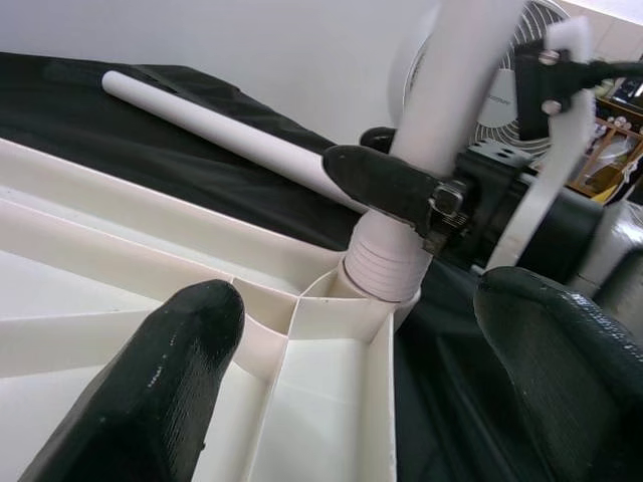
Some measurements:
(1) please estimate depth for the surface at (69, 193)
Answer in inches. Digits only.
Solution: 10.0
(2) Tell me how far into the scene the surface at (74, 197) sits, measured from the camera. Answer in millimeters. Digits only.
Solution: 254
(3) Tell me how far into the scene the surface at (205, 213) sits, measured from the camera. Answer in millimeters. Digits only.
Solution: 249
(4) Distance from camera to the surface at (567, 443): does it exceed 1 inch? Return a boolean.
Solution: True
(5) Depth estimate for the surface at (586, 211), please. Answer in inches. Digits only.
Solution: 6.7
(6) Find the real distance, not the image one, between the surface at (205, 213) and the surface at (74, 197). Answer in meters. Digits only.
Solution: 0.086
